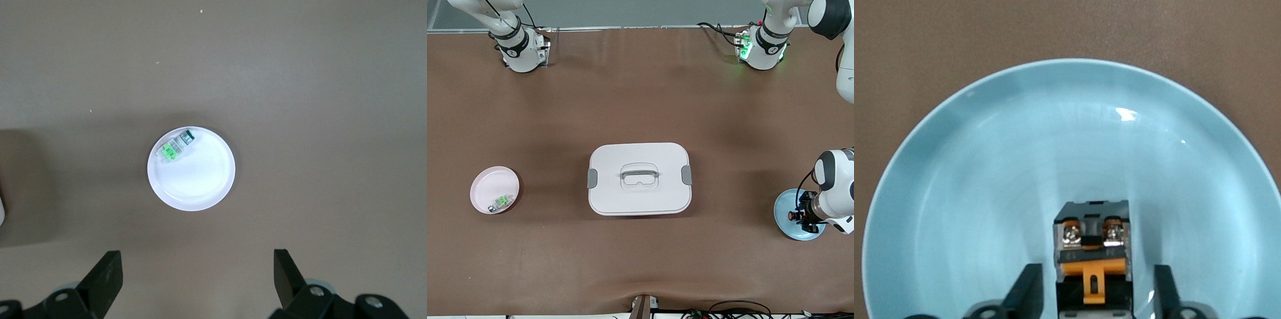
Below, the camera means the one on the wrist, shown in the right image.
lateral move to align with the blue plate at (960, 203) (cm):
left 6
